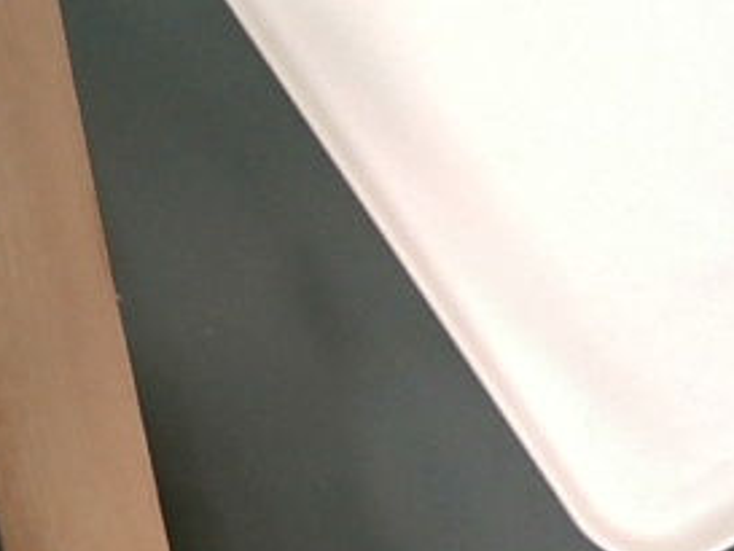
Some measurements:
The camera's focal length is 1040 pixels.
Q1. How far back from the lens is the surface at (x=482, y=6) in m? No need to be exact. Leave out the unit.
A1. 0.37

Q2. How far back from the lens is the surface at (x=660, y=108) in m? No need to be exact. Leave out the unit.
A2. 0.35

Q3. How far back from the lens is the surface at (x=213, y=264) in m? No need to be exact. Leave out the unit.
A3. 0.41

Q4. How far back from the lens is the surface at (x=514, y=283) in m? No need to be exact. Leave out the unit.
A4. 0.37

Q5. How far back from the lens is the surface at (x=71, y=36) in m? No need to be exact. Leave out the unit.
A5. 0.42

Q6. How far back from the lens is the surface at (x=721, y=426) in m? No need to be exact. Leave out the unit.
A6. 0.35

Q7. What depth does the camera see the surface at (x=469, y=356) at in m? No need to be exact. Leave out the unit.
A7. 0.37

